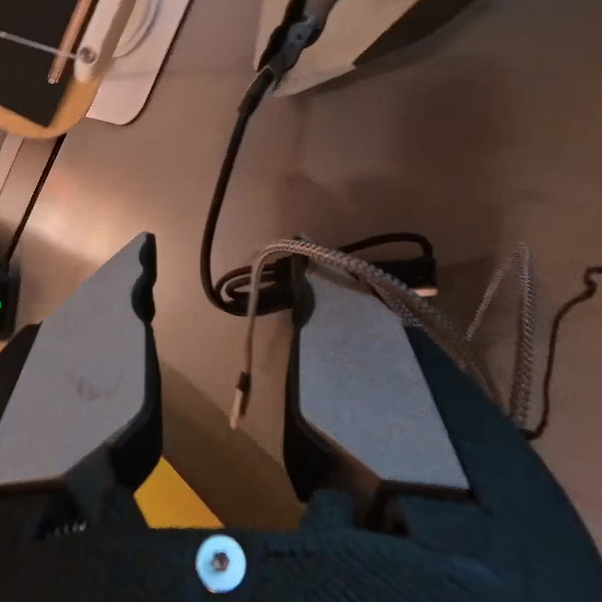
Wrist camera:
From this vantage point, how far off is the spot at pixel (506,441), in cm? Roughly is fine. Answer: 8
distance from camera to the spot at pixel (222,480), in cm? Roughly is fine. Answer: 27
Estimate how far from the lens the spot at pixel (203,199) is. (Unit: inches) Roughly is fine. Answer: 13
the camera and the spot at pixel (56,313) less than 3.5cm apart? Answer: no
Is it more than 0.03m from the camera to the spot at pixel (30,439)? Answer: yes
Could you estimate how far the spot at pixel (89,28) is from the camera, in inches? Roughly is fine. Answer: 11
